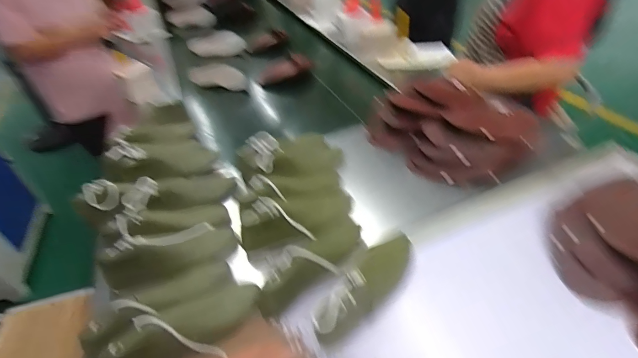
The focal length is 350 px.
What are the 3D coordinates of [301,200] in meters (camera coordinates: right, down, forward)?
(-0.039, 0.047, 0.752)

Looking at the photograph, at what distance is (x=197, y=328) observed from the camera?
0.574 meters

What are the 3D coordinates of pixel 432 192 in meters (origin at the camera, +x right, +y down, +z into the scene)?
(0.265, 0.032, 0.828)

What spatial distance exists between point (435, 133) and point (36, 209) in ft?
6.620

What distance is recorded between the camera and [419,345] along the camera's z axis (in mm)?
598

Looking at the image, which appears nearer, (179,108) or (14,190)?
(179,108)

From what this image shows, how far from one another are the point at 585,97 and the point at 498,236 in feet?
3.496

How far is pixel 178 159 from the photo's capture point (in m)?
1.032

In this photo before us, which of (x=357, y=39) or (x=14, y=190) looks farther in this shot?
(x=14, y=190)

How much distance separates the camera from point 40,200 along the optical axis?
72.25 inches

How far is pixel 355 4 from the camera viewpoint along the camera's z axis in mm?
1627

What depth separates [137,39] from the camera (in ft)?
5.534

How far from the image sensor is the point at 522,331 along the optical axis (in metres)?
0.577

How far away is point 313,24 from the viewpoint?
5.284 feet

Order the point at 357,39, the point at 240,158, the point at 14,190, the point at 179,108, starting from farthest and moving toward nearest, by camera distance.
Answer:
1. the point at 14,190
2. the point at 357,39
3. the point at 179,108
4. the point at 240,158

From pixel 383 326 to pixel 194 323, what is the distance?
0.324 m

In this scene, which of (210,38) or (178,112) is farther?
(210,38)

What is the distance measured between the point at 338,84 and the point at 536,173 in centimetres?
99.8

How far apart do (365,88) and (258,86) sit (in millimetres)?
494

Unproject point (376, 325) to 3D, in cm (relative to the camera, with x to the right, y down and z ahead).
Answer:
(10.0, 25.8, 61.1)

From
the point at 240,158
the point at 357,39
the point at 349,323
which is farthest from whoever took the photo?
the point at 357,39

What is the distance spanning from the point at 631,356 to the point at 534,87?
77.1cm

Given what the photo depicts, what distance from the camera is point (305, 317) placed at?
1.972 feet
